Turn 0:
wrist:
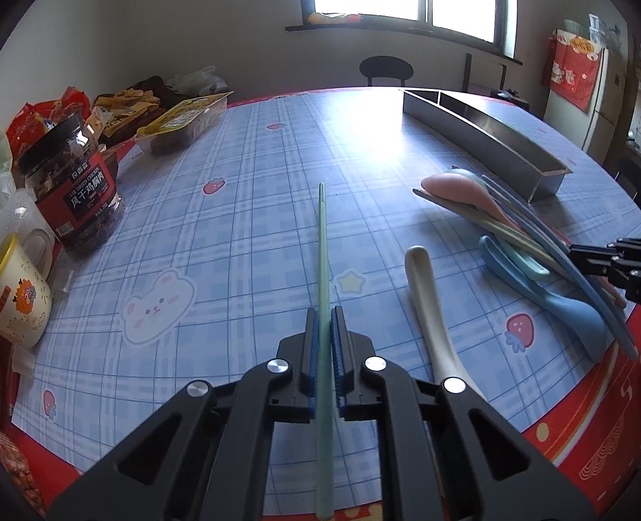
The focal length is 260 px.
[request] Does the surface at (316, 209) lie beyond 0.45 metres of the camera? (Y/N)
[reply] N
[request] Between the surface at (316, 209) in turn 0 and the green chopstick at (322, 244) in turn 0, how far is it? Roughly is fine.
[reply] 0.04 metres
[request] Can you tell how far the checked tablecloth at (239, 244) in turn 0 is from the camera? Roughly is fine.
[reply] 0.18 metres
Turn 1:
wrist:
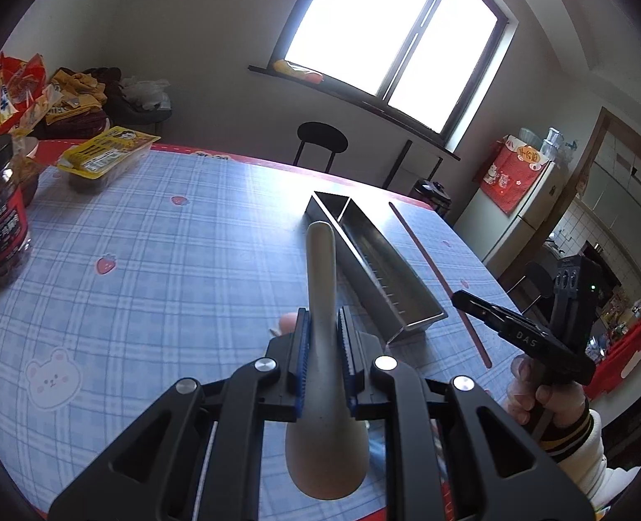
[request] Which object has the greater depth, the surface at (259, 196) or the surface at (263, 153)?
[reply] The surface at (263, 153)
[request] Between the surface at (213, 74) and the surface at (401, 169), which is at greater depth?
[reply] The surface at (401, 169)
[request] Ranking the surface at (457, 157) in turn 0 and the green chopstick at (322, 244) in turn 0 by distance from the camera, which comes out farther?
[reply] The surface at (457, 157) in turn 0
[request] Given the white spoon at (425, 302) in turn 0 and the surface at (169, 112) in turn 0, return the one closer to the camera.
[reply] The white spoon at (425, 302) in turn 0
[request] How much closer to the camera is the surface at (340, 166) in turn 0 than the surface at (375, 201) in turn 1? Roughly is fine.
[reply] 0.38 metres
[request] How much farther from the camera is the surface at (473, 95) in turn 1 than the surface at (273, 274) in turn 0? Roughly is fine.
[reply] 1.20 metres
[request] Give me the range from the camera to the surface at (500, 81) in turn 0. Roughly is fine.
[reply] 1.05 metres
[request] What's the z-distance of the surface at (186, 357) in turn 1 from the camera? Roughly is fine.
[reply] 0.18 metres
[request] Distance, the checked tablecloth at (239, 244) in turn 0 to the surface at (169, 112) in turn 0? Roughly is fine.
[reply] 0.39 metres
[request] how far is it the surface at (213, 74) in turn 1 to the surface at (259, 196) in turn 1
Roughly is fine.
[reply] 0.92 metres
